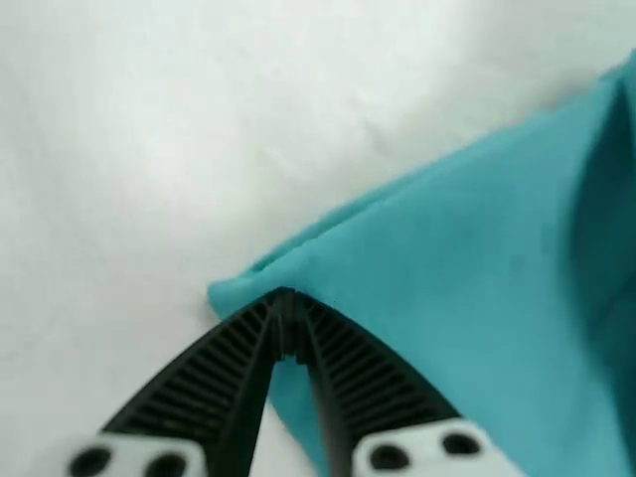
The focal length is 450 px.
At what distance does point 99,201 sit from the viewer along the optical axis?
0.475ft

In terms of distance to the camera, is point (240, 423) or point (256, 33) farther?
point (256, 33)

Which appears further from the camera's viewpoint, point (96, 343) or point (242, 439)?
point (96, 343)

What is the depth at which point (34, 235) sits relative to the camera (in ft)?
0.490

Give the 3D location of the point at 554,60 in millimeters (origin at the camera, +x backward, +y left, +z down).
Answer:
(-125, -66, -49)

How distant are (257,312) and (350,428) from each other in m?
0.043

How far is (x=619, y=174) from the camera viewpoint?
4.96 inches

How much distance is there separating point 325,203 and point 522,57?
6.9 centimetres

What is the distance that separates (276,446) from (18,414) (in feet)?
0.313

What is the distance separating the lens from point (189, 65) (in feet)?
0.442

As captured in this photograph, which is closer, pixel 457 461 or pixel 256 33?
pixel 457 461

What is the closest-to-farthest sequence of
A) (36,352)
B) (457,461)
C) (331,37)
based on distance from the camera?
(457,461)
(331,37)
(36,352)

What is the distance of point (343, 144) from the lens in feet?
0.441

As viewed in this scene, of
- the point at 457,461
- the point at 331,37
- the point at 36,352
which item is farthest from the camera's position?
the point at 36,352

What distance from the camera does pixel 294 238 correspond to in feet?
0.452

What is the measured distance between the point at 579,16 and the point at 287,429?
153 millimetres

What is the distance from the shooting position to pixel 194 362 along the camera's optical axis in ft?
0.316

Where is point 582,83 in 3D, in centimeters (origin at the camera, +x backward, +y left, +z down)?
(-12.5, -7.4, -4.3)

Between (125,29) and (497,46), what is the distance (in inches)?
4.26

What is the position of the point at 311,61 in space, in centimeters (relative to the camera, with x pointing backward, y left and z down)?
(-13.1, 0.2, -5.2)

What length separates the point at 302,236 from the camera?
137mm

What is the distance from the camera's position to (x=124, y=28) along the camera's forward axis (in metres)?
0.135
